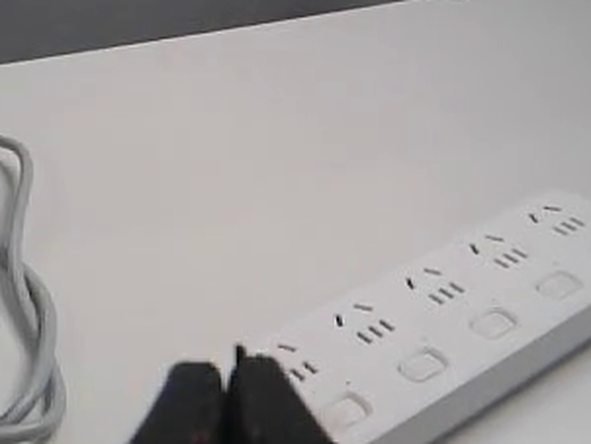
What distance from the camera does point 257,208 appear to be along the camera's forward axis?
524 millimetres

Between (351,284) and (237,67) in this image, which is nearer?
(351,284)

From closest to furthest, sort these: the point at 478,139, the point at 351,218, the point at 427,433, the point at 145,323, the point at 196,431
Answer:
the point at 196,431 < the point at 427,433 < the point at 145,323 < the point at 351,218 < the point at 478,139

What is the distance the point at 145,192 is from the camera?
534 mm

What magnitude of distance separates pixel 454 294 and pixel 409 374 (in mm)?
59

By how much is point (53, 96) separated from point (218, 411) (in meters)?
0.561

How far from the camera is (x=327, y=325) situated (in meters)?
0.387

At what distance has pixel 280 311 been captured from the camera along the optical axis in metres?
0.448

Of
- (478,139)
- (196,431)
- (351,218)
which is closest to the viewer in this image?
(196,431)

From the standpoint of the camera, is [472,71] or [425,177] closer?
[425,177]

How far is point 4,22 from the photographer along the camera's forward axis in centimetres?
90.1

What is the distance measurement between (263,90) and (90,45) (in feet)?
1.240

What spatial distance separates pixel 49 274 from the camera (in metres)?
0.470

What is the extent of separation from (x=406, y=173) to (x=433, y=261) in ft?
0.437

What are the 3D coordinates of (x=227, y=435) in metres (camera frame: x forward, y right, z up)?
(0.101, -0.007, -0.022)

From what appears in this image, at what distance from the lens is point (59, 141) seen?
581 millimetres

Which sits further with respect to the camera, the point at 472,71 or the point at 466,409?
the point at 472,71

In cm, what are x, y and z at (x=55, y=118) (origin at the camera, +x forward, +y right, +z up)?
(60.5, -15.3, 6.6)

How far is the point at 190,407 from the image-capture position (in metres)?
0.101

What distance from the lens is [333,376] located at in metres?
0.360

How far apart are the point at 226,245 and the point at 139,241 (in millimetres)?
45

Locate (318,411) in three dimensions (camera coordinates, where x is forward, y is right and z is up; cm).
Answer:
(34.4, 0.8, -6.7)

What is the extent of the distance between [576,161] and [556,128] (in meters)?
0.042
